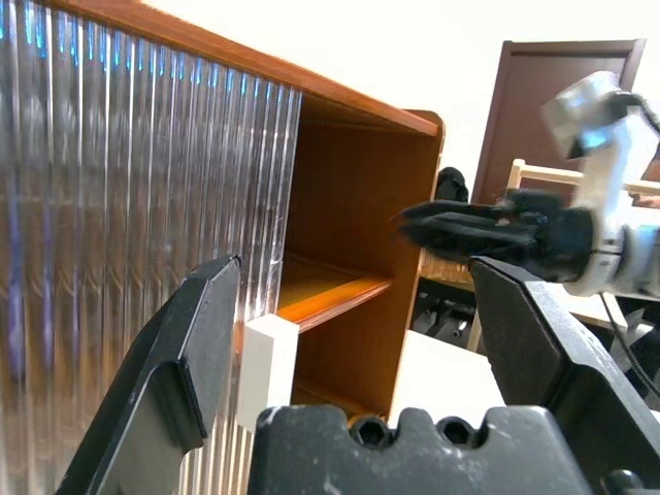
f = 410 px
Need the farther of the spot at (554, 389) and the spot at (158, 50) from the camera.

I think the spot at (158, 50).

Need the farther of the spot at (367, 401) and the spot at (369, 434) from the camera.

I think the spot at (367, 401).

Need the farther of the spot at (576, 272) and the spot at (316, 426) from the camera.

I think the spot at (576, 272).

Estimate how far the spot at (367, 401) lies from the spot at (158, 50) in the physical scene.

Approximately 40.1 centimetres.

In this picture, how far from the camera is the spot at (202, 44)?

It's about 18.0 centimetres away.

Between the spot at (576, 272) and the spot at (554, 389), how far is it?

Around 22.8 centimetres.

